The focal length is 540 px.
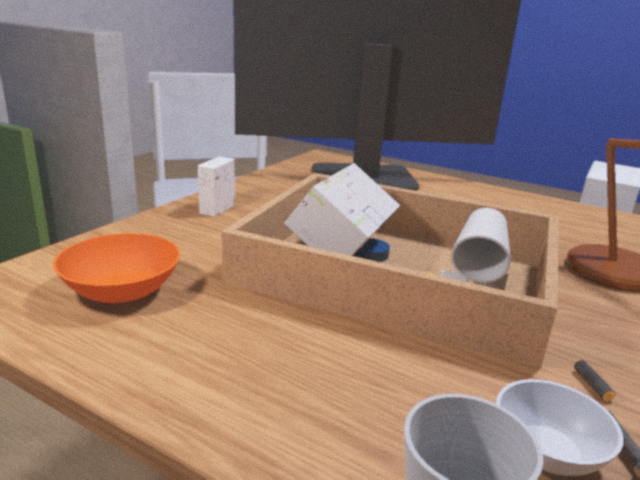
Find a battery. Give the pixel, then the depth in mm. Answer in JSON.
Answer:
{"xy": [594, 380], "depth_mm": 545}

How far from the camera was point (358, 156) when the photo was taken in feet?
3.702

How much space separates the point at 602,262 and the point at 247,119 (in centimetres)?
70.7

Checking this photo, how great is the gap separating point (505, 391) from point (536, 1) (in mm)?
3646

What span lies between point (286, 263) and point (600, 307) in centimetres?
42.0

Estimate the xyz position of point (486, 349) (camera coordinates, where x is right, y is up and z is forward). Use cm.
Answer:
(18.5, -12.2, 59.6)

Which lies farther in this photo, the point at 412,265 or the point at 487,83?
the point at 487,83

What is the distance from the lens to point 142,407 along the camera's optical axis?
490 millimetres

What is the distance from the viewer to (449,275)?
68.7 centimetres

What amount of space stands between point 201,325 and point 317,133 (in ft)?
2.031

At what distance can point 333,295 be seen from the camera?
65.0 centimetres

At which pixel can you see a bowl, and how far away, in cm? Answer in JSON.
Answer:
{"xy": [117, 266], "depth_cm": 71.6}

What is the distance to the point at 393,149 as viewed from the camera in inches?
168.17

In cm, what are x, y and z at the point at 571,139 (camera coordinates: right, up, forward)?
(171.3, 68.5, 364.7)

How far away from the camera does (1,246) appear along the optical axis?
1.948 meters

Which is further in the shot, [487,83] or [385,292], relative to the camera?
[487,83]

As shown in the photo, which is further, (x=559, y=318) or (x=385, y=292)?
(x=559, y=318)

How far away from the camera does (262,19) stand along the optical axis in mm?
1030

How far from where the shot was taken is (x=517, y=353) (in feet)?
1.914
